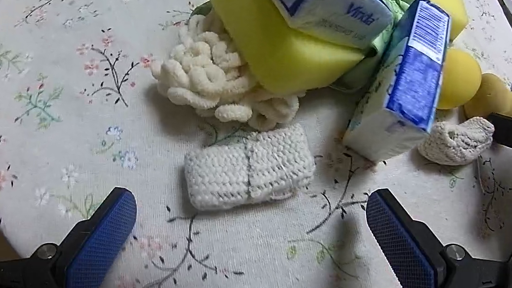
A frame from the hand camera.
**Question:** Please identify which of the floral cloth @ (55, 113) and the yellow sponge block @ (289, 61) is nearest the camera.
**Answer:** The yellow sponge block

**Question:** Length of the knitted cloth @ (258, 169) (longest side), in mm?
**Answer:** ~51 mm

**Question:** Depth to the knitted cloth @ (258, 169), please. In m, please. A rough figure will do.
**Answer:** ~0.11 m

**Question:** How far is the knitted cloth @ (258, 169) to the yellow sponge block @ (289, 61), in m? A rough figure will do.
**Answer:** ~0.04 m

